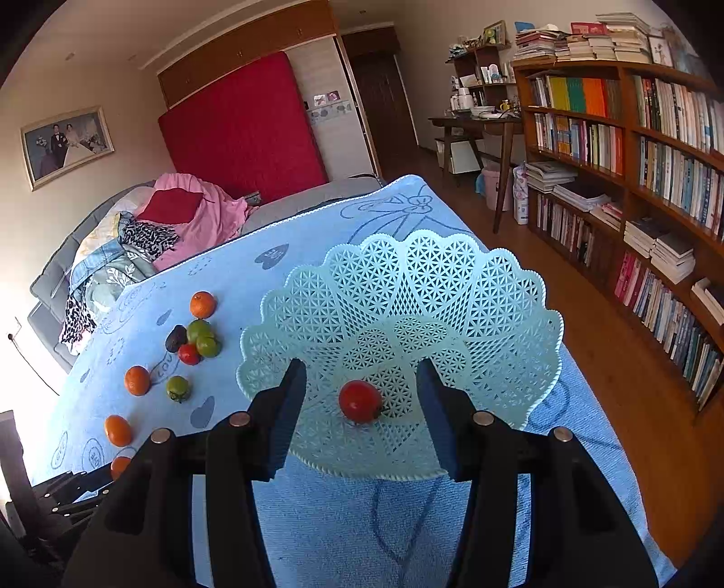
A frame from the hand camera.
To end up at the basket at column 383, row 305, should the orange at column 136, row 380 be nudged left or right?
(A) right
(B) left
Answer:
A
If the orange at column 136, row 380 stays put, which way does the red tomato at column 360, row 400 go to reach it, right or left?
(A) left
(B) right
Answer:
A
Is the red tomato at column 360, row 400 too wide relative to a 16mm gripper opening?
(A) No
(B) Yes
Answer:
B
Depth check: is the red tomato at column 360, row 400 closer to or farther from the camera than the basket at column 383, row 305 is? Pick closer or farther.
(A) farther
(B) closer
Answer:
B
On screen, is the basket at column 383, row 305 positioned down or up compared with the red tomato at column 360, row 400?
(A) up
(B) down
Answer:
A
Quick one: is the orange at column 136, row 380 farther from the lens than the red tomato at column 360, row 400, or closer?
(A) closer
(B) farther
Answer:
B
